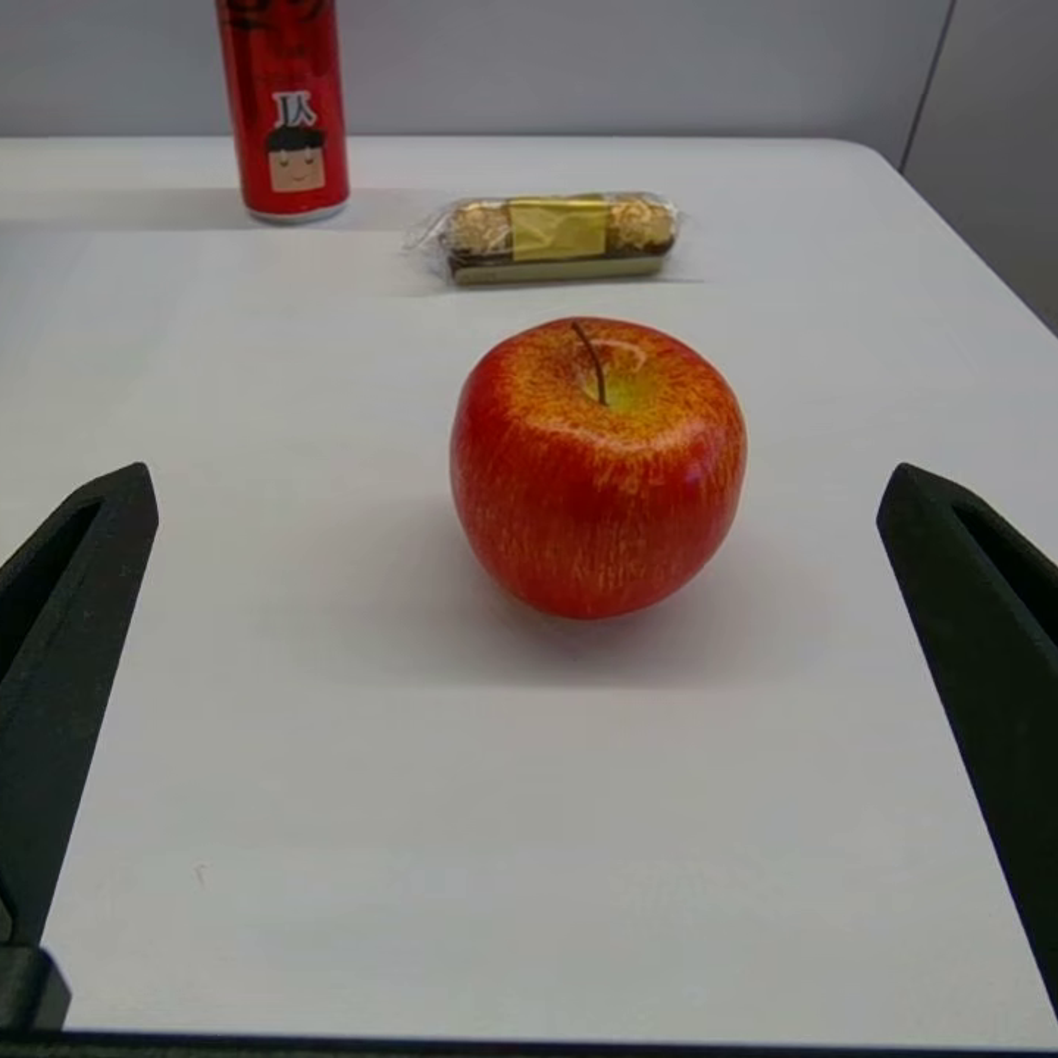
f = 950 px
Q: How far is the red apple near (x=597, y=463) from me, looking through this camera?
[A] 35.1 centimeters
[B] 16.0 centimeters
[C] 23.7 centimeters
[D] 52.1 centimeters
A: [C]
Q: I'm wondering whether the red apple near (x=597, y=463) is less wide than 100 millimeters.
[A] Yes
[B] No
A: [A]
